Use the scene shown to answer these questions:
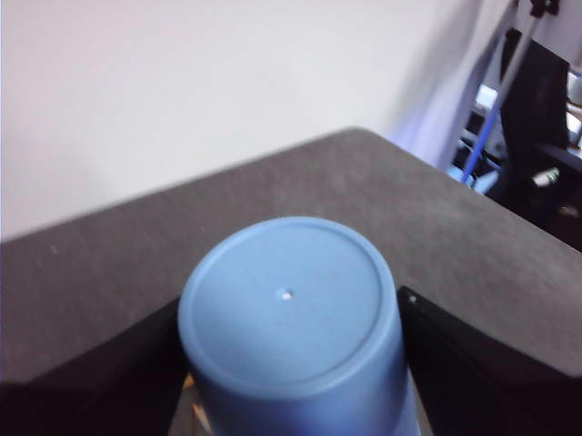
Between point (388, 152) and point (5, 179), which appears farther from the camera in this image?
point (388, 152)

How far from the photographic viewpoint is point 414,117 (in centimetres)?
122.0

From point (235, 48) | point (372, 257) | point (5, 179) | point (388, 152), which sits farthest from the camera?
point (388, 152)

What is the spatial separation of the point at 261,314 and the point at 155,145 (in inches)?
25.73

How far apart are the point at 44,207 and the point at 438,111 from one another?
3.656ft

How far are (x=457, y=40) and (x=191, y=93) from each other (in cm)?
82.1

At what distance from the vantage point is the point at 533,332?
2.018 feet

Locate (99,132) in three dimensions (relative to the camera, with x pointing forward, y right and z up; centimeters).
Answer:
(61.6, -29.4, 12.9)

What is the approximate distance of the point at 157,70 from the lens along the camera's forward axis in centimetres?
62.3

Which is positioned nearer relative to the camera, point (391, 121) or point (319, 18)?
point (319, 18)

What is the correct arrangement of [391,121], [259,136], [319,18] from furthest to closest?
[391,121] > [259,136] > [319,18]

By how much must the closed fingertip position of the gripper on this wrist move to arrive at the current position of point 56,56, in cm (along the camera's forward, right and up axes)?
(39.2, -30.5, 23.2)

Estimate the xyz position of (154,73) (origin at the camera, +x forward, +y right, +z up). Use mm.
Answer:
(621, -215, 218)

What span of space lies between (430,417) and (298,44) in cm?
76.8

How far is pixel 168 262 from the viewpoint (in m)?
0.622

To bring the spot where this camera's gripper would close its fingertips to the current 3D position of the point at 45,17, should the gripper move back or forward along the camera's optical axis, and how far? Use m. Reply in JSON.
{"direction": "forward", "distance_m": 0.359}

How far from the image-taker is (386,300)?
0.097 metres

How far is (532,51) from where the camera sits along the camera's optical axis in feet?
4.149

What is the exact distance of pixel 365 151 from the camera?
95.4cm

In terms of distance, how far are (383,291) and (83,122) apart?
0.612m

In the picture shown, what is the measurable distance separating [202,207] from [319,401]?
66.7 cm

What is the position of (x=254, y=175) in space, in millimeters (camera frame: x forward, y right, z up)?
(821, -87, 85)

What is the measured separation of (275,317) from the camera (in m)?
0.098

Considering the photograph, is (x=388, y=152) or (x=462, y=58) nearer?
(x=388, y=152)

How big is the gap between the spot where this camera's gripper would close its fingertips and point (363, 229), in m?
0.621

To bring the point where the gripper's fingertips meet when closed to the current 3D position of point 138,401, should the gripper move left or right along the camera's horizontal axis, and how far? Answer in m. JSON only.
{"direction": "left", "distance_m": 0.035}

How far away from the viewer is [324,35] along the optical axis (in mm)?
805
